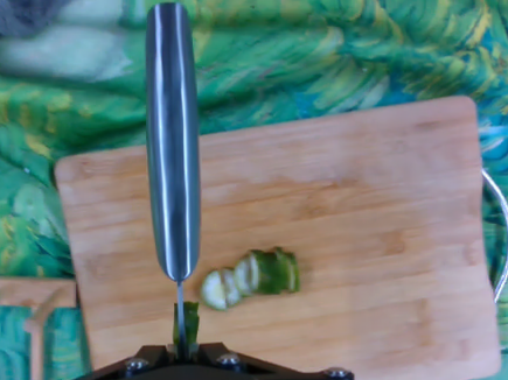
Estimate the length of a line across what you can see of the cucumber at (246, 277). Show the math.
True span ~ 7.9 cm
Edges: (199, 290), (297, 265)
Span in pixels = sqrt((297 - 199)**2 + (290 - 265)**2) = 101 px
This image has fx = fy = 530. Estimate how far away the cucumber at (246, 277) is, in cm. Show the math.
Depth = focal length * true span / span in pixels = 530 * 7.9 / 101 = 41.5 cm
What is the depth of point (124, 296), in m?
0.422
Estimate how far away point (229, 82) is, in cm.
39.6
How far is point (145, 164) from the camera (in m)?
0.411
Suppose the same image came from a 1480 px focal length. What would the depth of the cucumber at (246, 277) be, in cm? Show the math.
Depth = focal length * true span / span in pixels = 1480 * 7.9 / 101 = 115.8 cm
